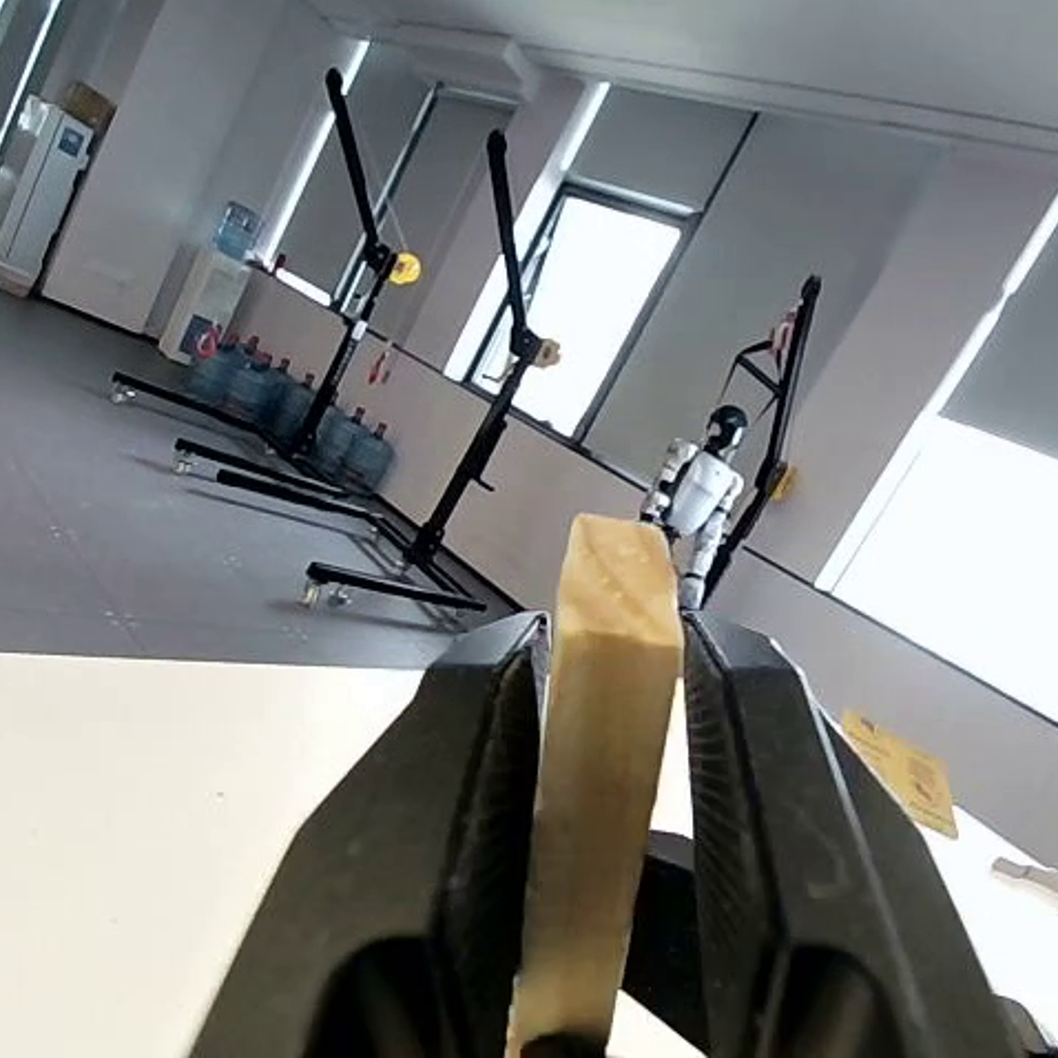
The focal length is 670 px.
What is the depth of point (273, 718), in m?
0.443
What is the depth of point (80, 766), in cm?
33.0
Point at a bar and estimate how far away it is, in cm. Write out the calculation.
Location: (605, 760)
Edge pixels: (536, 784), (653, 799)
Apparent span = sqrt((653 - 536)^2 + (799 - 784)^2) = 118 px
Actual span: about 1.3 cm
Depth = focal length * actual span / apparent span = 670 * 1.3 / 118 = 7.4 cm
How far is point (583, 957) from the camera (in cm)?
8.4
